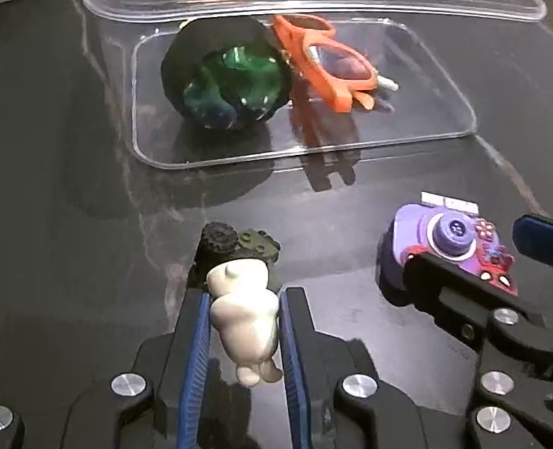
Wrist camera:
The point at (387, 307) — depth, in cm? 18.9
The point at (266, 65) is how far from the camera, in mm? 195
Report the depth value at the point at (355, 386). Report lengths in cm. 8.2
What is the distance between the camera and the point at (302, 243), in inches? 8.0
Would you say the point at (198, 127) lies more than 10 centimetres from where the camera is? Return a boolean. True
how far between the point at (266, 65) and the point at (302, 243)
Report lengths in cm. 8.4
